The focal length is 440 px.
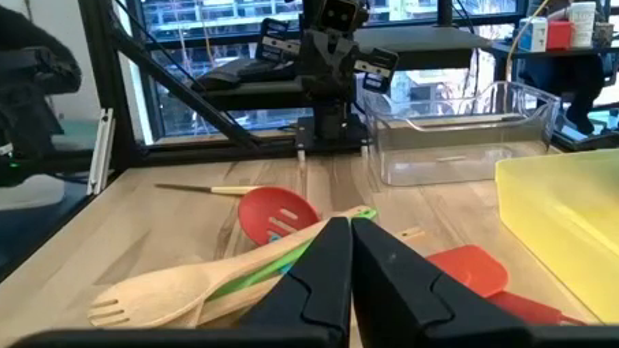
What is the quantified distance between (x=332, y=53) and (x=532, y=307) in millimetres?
357

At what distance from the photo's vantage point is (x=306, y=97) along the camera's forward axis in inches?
29.71

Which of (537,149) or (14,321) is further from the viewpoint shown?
(537,149)

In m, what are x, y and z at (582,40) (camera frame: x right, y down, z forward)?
(1.419, -0.696, 2.246)

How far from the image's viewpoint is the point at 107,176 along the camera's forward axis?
2.349 feet

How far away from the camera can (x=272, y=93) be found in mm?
1089

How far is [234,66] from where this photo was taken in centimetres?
124.0

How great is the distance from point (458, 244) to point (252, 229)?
0.220 m

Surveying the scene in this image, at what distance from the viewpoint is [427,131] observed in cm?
62.8

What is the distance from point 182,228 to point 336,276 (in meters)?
0.502

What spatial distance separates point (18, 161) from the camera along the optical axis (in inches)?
31.22

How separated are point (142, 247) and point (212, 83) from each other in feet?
2.147

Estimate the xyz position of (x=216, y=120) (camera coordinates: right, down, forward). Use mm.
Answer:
(-159, -92, 758)

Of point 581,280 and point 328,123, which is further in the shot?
point 328,123

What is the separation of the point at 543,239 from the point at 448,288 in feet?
1.326

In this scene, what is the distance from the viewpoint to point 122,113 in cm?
74.8

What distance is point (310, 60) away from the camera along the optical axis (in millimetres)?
544

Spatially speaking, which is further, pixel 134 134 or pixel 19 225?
pixel 134 134

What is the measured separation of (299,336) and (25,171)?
2.998ft

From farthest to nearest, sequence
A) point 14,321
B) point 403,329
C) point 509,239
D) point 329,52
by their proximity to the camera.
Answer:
point 329,52 > point 509,239 > point 14,321 > point 403,329

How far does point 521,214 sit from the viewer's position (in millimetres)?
454

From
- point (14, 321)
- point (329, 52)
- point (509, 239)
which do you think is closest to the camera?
point (14, 321)

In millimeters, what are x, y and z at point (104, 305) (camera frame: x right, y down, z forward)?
(-158, 101, 344)
